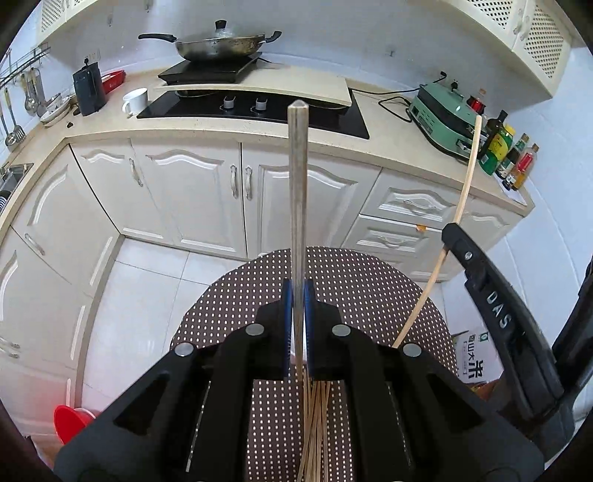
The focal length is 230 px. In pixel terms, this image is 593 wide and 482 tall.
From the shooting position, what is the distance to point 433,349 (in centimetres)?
36.1

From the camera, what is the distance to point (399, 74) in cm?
80.4

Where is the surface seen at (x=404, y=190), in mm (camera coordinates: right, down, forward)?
(337, -123, 665)

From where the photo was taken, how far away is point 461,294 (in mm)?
1040

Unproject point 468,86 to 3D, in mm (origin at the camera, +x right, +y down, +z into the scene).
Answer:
(856, -719, 730)

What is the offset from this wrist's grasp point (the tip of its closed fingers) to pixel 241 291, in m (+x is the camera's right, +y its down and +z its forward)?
(-0.102, 0.077, 0.263)

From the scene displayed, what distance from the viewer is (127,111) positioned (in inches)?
20.85

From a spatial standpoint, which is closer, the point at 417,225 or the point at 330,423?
the point at 330,423

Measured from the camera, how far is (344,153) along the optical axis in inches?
22.49

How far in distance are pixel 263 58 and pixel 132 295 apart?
1339 mm

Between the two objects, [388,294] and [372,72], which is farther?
[372,72]

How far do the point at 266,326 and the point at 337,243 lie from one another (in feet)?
2.847

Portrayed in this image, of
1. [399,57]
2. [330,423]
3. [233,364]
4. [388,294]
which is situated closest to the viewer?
[233,364]

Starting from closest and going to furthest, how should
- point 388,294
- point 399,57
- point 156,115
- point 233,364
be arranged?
point 233,364 → point 388,294 → point 156,115 → point 399,57

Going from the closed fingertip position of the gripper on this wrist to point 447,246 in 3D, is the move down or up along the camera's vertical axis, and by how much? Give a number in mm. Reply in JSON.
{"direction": "up", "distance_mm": 23}

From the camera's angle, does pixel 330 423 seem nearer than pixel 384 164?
Yes

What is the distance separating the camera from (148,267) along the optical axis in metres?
1.055

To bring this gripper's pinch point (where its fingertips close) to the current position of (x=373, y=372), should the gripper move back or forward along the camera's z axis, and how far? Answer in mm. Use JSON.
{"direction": "back", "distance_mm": 72}

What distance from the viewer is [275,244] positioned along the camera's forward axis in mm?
982

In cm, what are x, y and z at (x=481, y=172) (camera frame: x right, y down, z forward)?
(73.0, -22.5, 67.4)

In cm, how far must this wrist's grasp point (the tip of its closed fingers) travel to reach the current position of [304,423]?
30.3

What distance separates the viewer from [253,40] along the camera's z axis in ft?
1.706

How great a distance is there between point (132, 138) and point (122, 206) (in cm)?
45.1

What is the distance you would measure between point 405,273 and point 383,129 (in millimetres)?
771

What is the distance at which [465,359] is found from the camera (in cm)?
74.1

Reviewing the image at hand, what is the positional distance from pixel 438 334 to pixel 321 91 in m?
0.704

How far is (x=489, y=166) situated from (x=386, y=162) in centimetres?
56.3
